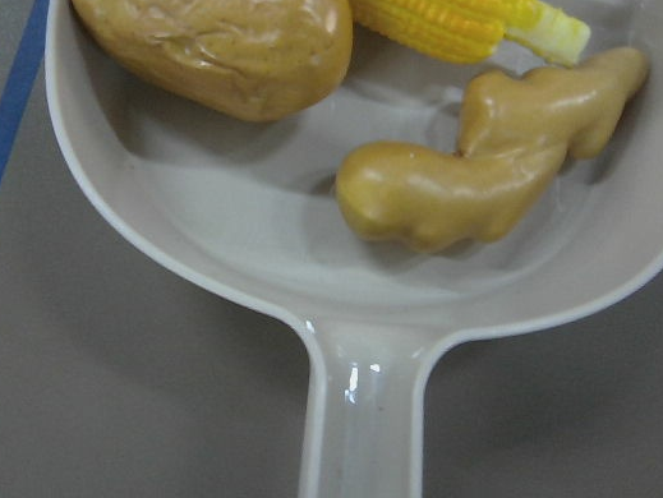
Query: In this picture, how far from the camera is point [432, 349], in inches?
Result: 7 in.
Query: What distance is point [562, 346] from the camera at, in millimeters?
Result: 229 mm.
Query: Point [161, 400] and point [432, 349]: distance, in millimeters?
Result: 103 mm.
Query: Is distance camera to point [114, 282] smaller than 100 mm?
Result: Nope.
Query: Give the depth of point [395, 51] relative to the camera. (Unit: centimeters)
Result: 23 cm.
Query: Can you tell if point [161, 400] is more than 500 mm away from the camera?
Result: Nope.
